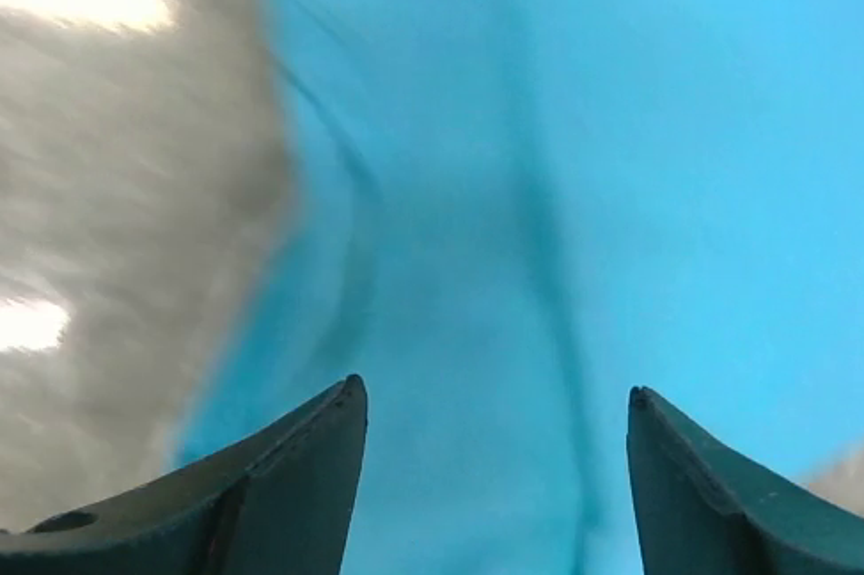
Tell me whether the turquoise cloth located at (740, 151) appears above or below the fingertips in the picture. The turquoise cloth located at (740, 151) appears above the fingertips in the picture.
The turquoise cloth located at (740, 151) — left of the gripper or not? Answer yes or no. no
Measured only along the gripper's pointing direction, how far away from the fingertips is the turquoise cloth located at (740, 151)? 163 mm in the pointing direction.
